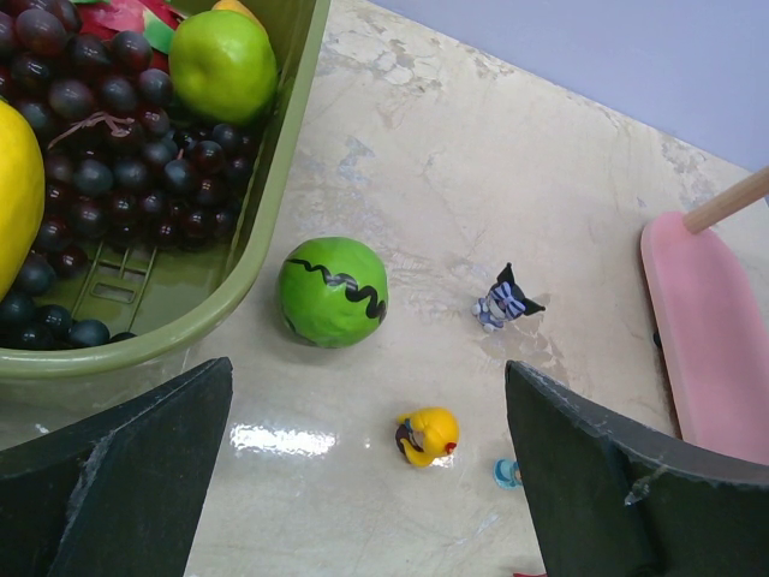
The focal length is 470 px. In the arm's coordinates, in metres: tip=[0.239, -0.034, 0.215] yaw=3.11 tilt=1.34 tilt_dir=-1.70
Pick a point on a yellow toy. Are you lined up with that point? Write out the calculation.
Yellow toy: at (428, 432)
Where the gripper would land if it went straight down: (261, 457)
Offset right in the picture ≈ 0.102 m
Offset up in the picture ≈ 0.015 m
Picture right, in the arm's axes = (cos(yaw), sin(yaw)) = (cos(3.11), sin(3.11)) = (-1.000, 0.032)
Picture up, in the arm's axes = (-sin(yaw), cos(yaw)) = (-0.032, -1.000)
Move = offset right × picture right + offset up × picture up = 0.102 × (-1.000, 0.032) + 0.015 × (-0.032, -1.000) = (-0.102, -0.012) m
Goal = tip + move = (0.239, -0.034) + (-0.102, -0.012) = (0.137, -0.046) m
Length of the move = √((-0.102)² + (-0.012)²) = 0.103 m
Lined up (within 0.02 m)? 0.103 ≥ 0.02, so no
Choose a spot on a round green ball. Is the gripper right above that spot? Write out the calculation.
Round green ball: at (332, 281)
Where the gripper would land if it went straight down: (261, 457)
Offset right in the picture ≈ 0.021 m
Offset up in the picture ≈ 0.101 m
Picture right, in the arm's axes = (cos(yaw), sin(yaw)) = (cos(3.11), sin(3.11)) = (-1.000, 0.032)
Picture up, in the arm's axes = (-sin(yaw), cos(yaw)) = (-0.032, -1.000)
Move = offset right × picture right + offset up × picture up = 0.021 × (-1.000, 0.032) + 0.101 × (-0.032, -1.000) = (-0.024, -0.100) m
Goal = tip + move = (0.239, -0.034) + (-0.024, -0.100) = (0.215, -0.134) m
Length of the move = √((-0.024)² + (-0.100)²) = 0.103 m
Lined up (within 0.02 m)? 0.103 ≥ 0.02, so no
